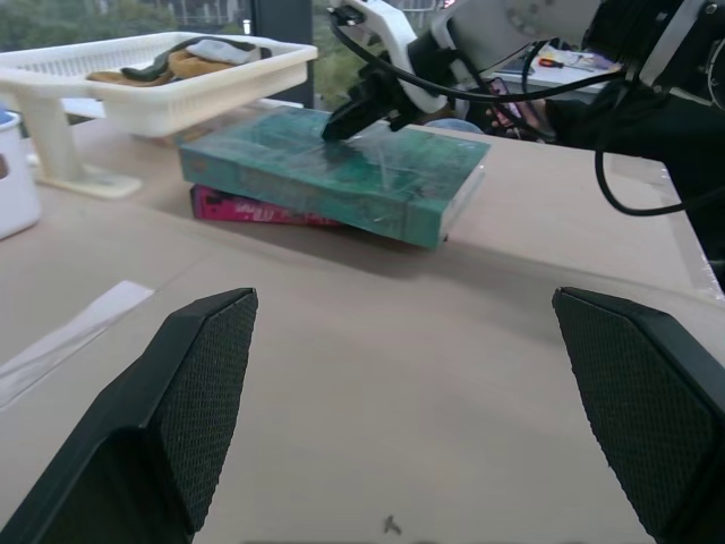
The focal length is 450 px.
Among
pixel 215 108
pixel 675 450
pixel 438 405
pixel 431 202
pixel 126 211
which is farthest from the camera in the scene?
pixel 215 108

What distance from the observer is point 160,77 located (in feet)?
1.73

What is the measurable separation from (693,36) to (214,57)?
1.530 ft

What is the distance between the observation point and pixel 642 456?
0.07 m

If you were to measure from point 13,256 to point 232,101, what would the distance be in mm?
275

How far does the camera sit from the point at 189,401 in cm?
6.6

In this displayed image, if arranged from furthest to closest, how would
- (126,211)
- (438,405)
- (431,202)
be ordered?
1. (126,211)
2. (431,202)
3. (438,405)

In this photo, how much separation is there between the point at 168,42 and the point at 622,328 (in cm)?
75.1

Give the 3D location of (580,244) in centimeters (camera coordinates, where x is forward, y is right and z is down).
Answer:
(38.6, 18.9, -2.7)

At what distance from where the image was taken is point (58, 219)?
37.3 centimetres

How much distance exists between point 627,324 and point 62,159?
498 mm

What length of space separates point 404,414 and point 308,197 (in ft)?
0.60

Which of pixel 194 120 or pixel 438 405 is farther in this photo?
pixel 194 120

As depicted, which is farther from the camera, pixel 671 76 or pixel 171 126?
pixel 171 126

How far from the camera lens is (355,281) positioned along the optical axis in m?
0.32

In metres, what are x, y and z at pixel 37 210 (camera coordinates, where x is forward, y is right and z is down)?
(0.349, -0.260, -0.052)

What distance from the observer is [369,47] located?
34.0 centimetres

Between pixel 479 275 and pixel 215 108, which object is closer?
pixel 479 275

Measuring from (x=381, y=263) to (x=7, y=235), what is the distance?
0.29 meters

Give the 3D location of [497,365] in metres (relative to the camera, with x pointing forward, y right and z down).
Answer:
(0.257, 0.078, 0.052)

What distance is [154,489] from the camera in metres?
0.06

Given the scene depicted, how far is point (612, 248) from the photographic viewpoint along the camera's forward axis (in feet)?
1.26

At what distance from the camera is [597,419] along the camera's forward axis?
0.277 ft
